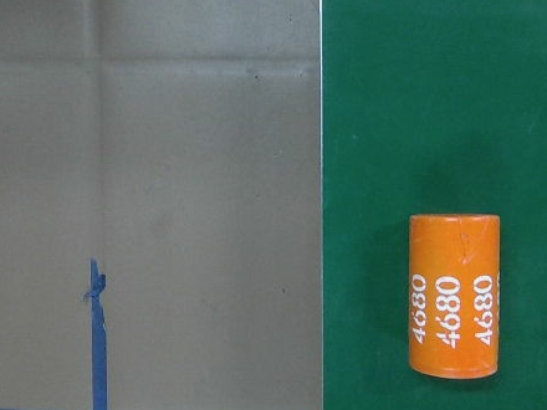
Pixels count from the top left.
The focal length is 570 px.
distance camera to the orange cylinder: 11.0 inches
depth at the surface at [15, 408]: 16.5 inches
